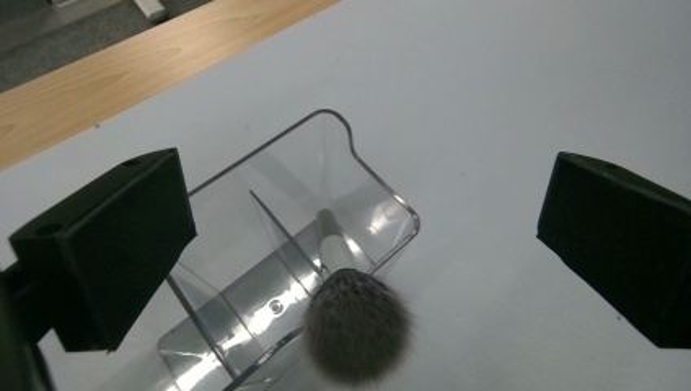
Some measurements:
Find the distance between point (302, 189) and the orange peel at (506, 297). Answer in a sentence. I can't answer that: there isn't an orange peel in the photo.
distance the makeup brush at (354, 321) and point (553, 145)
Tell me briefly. Estimated: 249 mm.
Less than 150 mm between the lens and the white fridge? I'd need a view that shows the white fridge, and this one doesn't.
